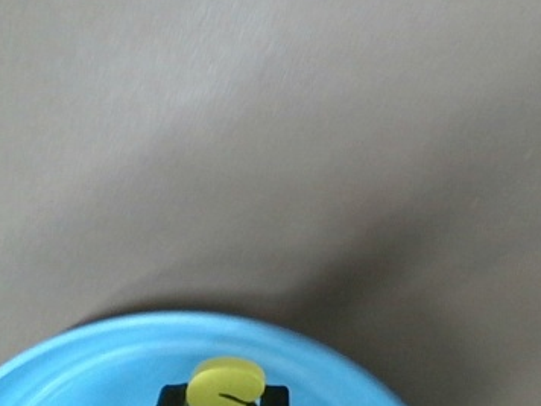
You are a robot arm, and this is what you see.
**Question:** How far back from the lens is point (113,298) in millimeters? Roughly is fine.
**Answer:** ~209 millimetres

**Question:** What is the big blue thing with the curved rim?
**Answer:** It looks like a plate or a shallow bowl, only partly in view.

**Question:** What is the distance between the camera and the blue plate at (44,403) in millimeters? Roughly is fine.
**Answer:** ~203 millimetres

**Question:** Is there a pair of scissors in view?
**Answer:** No, there are no scissors.

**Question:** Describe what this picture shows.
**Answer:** A blue plate or shallow bowl is partly visible at the bottom on a plain grey-brown surface, with a rounded yellow object between two black gripper tips in front of it.

